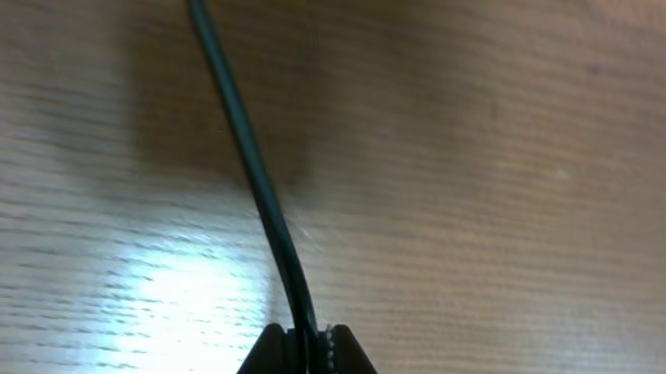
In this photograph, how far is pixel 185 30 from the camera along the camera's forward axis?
10.8 cm

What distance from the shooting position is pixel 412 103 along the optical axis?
13.1cm

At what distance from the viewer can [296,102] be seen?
0.397ft

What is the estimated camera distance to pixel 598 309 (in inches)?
7.02

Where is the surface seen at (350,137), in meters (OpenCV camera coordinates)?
(0.005, -0.015, 0.128)

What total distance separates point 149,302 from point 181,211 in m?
0.03

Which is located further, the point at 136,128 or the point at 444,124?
the point at 444,124

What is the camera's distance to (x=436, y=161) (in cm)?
13.9

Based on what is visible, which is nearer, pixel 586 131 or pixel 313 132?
pixel 313 132

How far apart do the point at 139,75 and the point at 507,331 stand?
15.7 centimetres

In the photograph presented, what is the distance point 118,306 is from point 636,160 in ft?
0.61

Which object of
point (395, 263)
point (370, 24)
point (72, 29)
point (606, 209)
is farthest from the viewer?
point (606, 209)

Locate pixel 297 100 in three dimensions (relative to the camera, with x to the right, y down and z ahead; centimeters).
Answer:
(-1.0, -2.5, 12.1)

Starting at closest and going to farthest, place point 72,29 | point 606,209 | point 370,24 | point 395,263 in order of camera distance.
1. point 72,29
2. point 370,24
3. point 395,263
4. point 606,209

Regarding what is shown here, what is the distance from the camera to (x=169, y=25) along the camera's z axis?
10.7 centimetres

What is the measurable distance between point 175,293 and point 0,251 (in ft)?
0.16

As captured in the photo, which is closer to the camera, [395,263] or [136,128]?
[136,128]

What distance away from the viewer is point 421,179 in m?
0.14

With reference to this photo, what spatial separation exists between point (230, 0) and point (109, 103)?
4.1 cm

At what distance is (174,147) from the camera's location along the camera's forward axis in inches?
4.51

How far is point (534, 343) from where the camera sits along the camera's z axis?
17.3 centimetres

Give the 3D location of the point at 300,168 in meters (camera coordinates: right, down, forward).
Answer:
(-0.010, -0.006, 0.126)

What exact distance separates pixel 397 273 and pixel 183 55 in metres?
0.10
